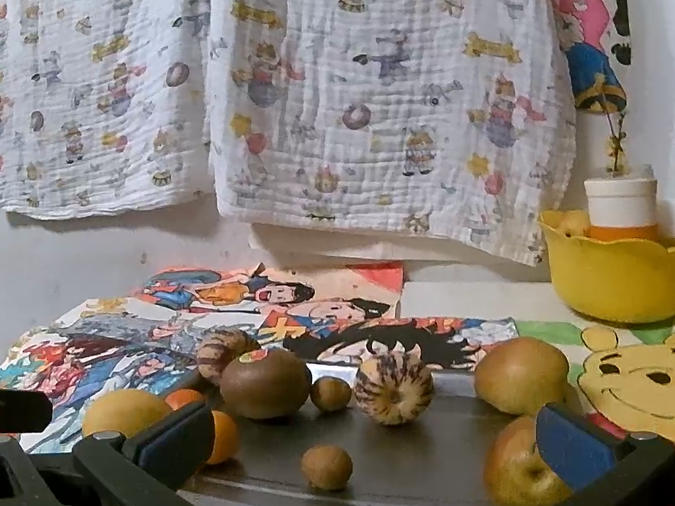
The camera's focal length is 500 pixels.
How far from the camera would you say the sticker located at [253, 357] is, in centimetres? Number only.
33.6
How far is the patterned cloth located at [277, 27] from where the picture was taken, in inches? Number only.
22.8
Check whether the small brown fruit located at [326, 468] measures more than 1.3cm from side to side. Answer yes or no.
yes
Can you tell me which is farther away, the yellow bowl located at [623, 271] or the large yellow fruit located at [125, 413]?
yellow bowl
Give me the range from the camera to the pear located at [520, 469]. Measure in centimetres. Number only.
20.0
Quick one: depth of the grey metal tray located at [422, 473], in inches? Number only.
10.9
